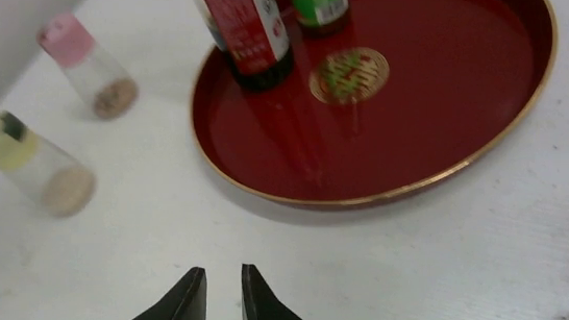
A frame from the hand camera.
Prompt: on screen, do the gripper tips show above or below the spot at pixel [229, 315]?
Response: The gripper tips appear above the spot at pixel [229, 315] in the frame.

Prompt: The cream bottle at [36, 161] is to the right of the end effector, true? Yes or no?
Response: No

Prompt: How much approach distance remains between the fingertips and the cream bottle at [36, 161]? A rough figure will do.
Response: 0.21 m more.

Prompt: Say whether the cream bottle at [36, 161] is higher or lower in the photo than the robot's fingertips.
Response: In the photo, the cream bottle at [36, 161] appears higher than the robot's fingertips.

